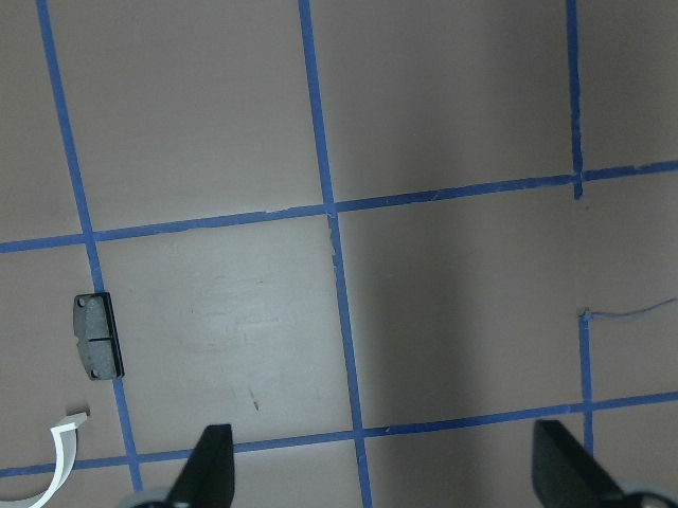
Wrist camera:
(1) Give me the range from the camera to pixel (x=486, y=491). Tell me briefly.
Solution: Depth: 529 millimetres.
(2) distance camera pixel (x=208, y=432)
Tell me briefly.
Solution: 139 millimetres.
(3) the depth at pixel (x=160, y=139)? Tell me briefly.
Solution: Close to 467 millimetres.
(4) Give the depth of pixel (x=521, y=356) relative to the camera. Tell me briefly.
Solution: 505 millimetres or so.
